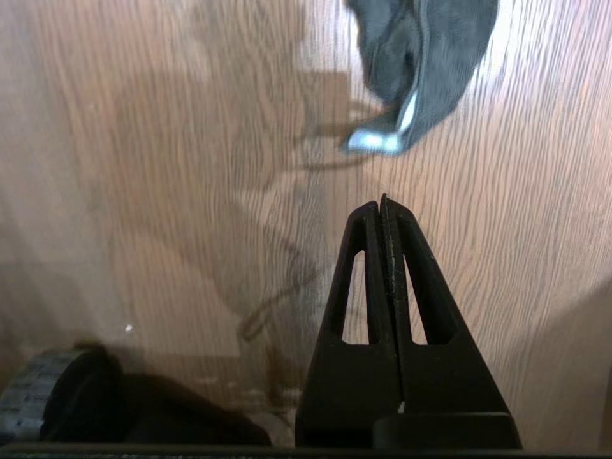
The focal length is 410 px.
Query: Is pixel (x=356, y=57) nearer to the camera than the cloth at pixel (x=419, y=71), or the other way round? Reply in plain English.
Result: The cloth at pixel (x=419, y=71) is nearer the lens.
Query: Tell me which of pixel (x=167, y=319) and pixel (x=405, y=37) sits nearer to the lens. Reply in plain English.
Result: Pixel (x=405, y=37) is nearer the lens.
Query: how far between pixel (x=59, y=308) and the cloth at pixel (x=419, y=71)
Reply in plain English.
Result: Estimated: 48.4 cm.
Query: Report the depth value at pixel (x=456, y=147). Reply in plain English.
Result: 38.3 cm, roughly.
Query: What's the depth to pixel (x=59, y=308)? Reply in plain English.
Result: Looks like 52.0 cm.
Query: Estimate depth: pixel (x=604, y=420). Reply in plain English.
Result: Roughly 51.6 cm from the viewpoint.
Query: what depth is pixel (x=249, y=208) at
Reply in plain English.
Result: 43.6 cm from the camera.
